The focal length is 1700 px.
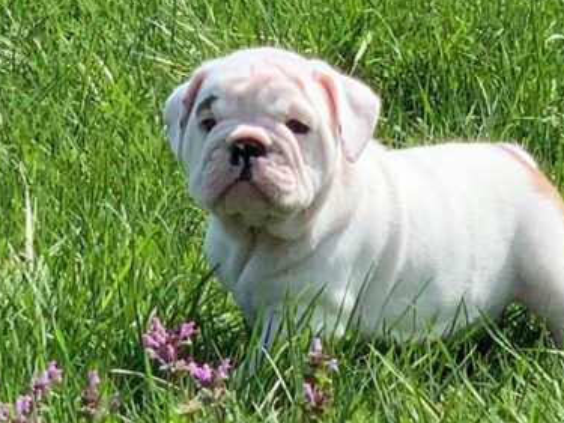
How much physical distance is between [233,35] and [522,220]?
1729 millimetres

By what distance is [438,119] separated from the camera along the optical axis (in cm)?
445

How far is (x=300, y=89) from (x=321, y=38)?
5.99 ft

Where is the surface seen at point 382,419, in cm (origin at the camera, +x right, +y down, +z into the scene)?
(16, 34, 275)

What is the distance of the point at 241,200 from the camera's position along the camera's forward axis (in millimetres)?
2871

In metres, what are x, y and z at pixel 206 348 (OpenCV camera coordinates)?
(-0.14, 0.25, 3.07)

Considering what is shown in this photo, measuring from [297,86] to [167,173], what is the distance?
3.23 ft

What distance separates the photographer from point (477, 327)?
10.5 feet

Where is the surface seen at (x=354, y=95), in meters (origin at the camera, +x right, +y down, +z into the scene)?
(0.13, -0.21, 3.02)

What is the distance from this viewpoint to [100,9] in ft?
16.4

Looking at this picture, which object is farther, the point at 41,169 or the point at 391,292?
the point at 41,169

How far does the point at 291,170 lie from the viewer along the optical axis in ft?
9.40

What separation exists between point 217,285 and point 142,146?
2.62 ft

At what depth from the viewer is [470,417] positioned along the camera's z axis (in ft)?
8.63

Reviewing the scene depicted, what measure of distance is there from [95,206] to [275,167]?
85cm

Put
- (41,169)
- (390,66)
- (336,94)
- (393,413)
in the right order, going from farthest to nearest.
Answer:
(390,66) → (41,169) → (336,94) → (393,413)

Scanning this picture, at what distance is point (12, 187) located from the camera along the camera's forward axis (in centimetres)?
369

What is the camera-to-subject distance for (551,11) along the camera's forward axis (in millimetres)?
4833

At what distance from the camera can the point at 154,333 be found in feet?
8.06

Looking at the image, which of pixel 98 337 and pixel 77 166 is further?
pixel 77 166

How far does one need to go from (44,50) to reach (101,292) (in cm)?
179

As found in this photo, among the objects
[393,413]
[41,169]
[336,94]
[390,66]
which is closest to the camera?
[393,413]

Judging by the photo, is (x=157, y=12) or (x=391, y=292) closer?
(x=391, y=292)
